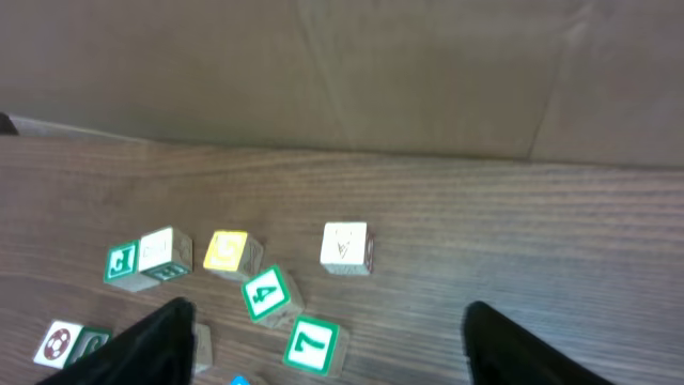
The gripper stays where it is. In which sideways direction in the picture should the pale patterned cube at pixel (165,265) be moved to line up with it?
Right

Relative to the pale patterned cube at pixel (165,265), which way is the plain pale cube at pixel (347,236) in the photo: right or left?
Right

